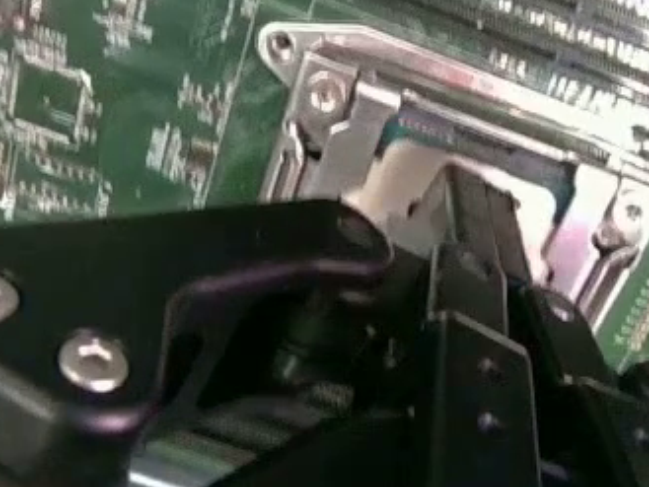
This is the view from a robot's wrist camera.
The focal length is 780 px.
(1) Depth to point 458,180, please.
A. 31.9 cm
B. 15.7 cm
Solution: B
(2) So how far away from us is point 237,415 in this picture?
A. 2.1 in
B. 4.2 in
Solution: B
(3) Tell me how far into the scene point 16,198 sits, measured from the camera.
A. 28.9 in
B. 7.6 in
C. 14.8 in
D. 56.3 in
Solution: B
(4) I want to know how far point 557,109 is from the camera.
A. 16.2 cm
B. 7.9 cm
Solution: A
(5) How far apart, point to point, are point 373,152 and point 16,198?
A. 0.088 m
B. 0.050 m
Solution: A
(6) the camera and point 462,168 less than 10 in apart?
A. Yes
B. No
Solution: A
